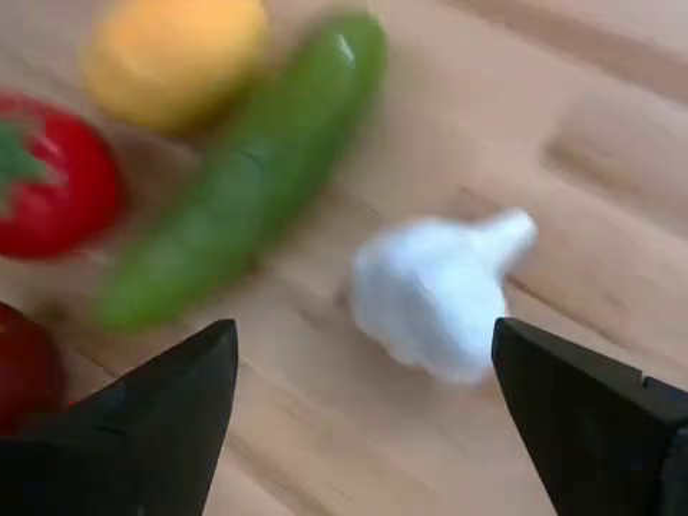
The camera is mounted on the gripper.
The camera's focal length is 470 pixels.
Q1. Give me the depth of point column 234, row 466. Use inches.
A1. Roughly 8.4 inches

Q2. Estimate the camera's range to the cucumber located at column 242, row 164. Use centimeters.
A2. Roughly 17.7 centimeters

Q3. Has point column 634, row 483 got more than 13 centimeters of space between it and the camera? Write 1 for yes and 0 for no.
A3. 0

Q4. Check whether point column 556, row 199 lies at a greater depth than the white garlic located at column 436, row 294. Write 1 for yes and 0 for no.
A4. 1

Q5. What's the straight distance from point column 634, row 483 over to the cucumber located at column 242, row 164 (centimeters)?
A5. Roughly 15.2 centimeters

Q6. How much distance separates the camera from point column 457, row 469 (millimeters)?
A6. Roughly 194 millimeters

